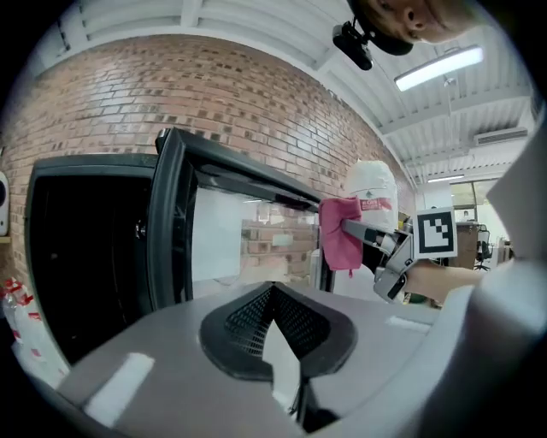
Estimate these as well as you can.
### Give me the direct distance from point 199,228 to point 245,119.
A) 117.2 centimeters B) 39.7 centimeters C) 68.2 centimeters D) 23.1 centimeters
C) 68.2 centimeters

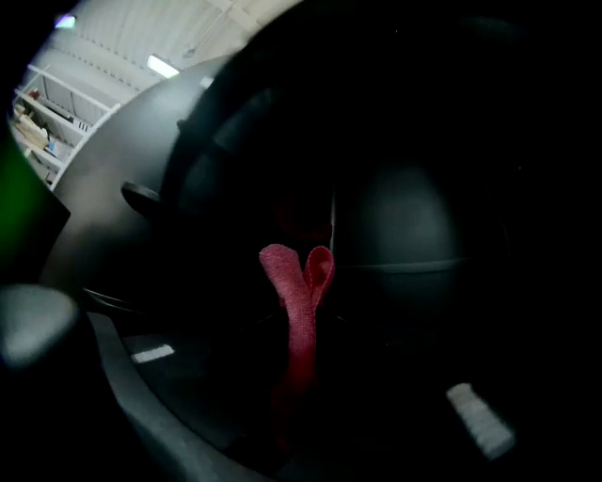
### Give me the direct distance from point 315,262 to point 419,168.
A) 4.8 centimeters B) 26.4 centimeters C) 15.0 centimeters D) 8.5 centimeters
B) 26.4 centimeters

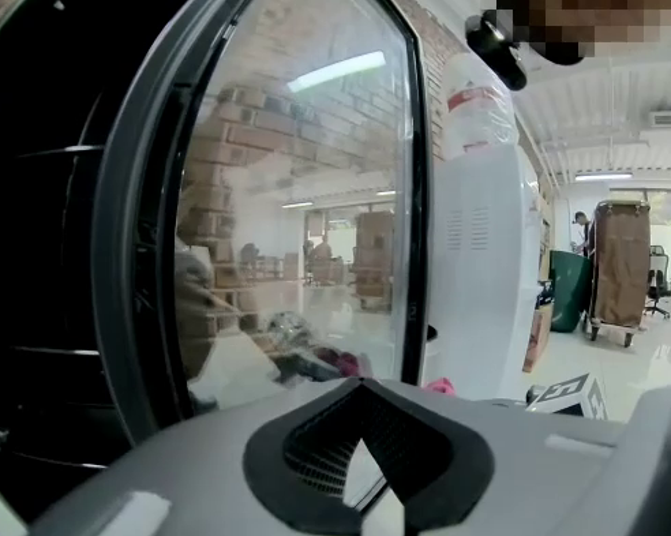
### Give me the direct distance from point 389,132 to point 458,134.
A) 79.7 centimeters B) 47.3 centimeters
B) 47.3 centimeters

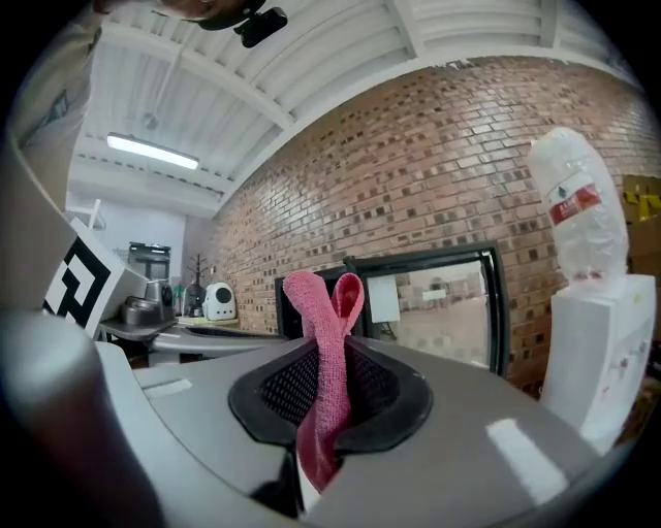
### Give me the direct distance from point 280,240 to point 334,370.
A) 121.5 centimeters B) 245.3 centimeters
A) 121.5 centimeters

